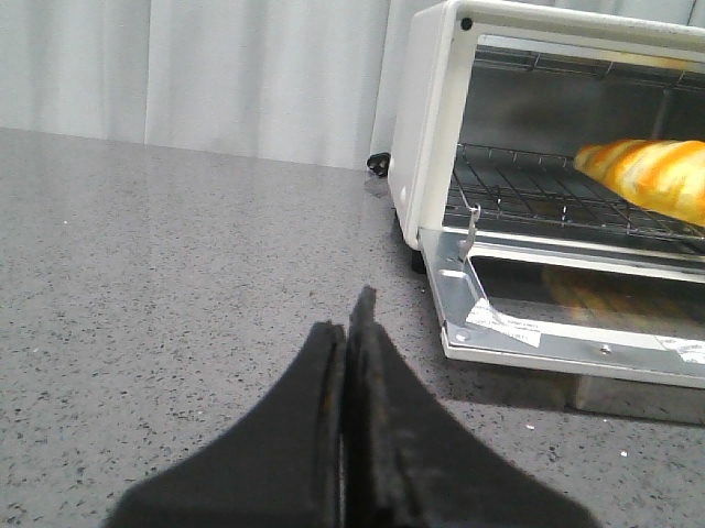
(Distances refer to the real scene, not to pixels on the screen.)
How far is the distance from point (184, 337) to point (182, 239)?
0.521 ft

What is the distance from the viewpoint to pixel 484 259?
0.386m

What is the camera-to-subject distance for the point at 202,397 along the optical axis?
0.846ft

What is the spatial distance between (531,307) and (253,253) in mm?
217

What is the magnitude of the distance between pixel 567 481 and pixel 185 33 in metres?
0.673

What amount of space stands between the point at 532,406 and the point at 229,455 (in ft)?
0.823

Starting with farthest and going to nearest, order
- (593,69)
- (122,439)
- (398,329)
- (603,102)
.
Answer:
(603,102), (593,69), (398,329), (122,439)

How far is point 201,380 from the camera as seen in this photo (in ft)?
0.888

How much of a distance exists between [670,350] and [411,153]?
0.734ft

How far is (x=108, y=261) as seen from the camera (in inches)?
15.33

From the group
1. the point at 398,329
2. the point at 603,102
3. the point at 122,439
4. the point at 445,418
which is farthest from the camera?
the point at 603,102

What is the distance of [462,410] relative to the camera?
0.893 ft

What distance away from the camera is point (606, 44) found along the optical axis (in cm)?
35.3

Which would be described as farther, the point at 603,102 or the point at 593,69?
the point at 603,102

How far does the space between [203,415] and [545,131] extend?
504 millimetres

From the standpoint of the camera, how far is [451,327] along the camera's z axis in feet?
0.912

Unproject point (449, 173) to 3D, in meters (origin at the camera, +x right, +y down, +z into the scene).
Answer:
(0.071, -0.049, 0.397)

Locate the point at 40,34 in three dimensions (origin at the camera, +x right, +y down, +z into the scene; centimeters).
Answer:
(-40.2, -26.3, 69.9)

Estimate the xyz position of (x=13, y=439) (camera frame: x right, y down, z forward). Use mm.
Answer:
(-137, 81, 220)

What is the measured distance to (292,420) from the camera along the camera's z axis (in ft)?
0.252

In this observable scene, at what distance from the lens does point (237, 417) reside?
0.814ft

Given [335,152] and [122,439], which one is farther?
[335,152]

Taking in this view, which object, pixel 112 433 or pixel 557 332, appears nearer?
pixel 112 433
